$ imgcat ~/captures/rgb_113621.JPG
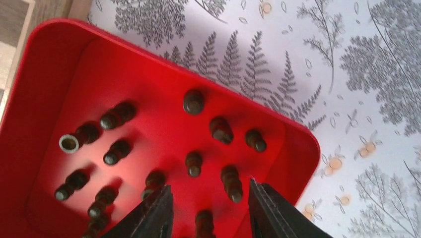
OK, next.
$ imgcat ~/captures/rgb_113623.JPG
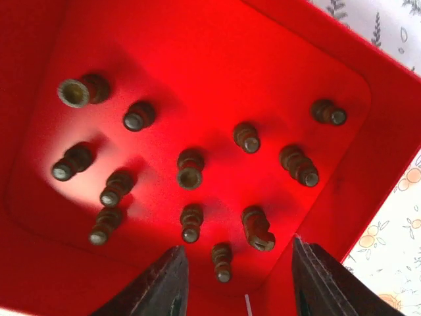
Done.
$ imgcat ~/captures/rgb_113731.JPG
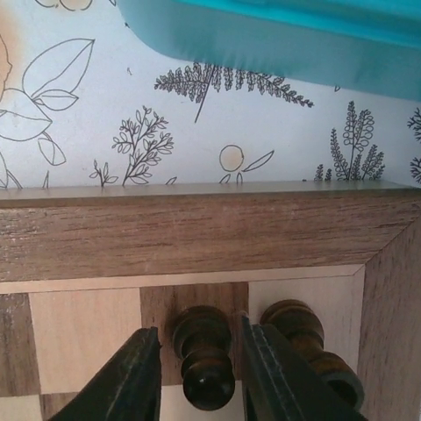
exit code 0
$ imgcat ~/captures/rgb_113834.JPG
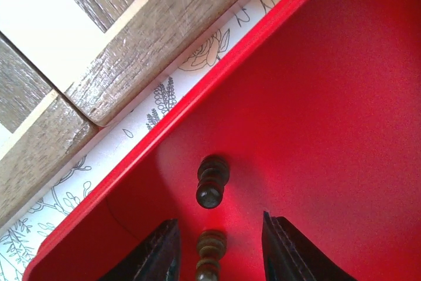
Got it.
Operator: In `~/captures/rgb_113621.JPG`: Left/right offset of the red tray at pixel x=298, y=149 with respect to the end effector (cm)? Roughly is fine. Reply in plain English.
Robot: Roughly 6 cm right.
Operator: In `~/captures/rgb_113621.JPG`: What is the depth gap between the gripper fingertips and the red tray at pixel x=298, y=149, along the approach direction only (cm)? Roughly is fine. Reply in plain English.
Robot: 7 cm along the approach axis.
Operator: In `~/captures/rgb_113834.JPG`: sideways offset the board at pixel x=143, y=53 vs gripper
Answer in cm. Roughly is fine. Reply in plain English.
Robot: Something like 3 cm left.
